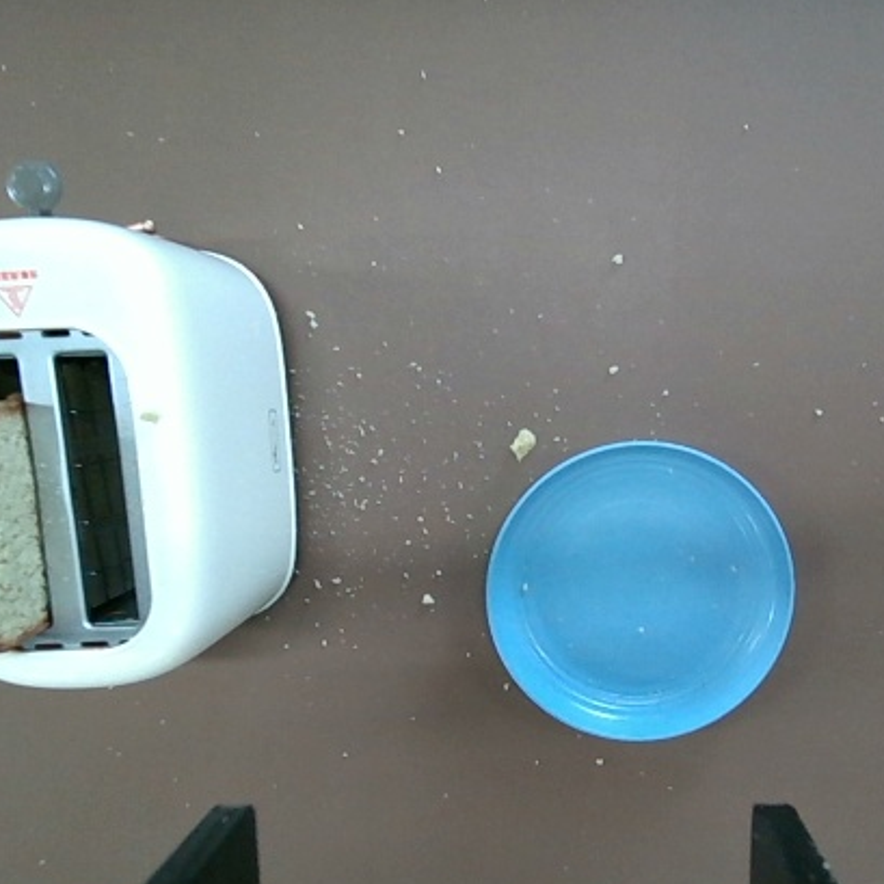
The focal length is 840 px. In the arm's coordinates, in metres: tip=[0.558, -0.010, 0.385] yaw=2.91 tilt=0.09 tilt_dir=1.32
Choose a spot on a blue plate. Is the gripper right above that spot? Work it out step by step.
Blue plate: at (643, 563)
Where the gripper would land: (545, 500)
Gap right in the picture: about 0.063 m
Gap up in the picture: about -0.045 m
Picture right, in the arm's axes = (cos(yaw), sin(yaw)) = (cos(2.91), sin(2.91)) = (-0.973, 0.230)
Picture up, in the arm's axes = (-sin(yaw), cos(yaw)) = (-0.230, -0.973)
Move = gap right * picture right + gap up * picture up = 0.063 * (-0.973, 0.230) + (-0.045) * (-0.230, -0.973) = (-0.051, 0.058) m
Target = tip + move = (0.558, -0.010) + (-0.051, 0.058) = (0.507, 0.048) m
Distance to move = sqrt((-0.051)^2 + 0.058^2) = 0.077 m
Lined up (within 0.02 m)? 0.077 >= 0.02, so no
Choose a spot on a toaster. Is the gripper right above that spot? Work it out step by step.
Toaster: at (137, 344)
Where the gripper would land: (545, 500)
Gap right in the picture: about -0.178 m
Gap up in the picture: about 0.100 m
Picture right, in the arm's axes = (cos(yaw), sin(yaw)) = (cos(2.91), sin(2.91)) = (-0.973, 0.230)
Picture up, in the arm's axes = (-sin(yaw), cos(yaw)) = (-0.230, -0.973)
Move = gap right * picture right + gap up * picture up = -0.178 * (-0.973, 0.230) + 0.100 * (-0.230, -0.973) = (0.150, -0.138) m
Target = tip + move = (0.558, -0.010) + (0.150, -0.138) = (0.708, -0.148) m
Distance to move = sqrt(0.150^2 + (-0.138)^2) = 0.204 m
Lined up (within 0.02 m)? 0.204 >= 0.02, so no
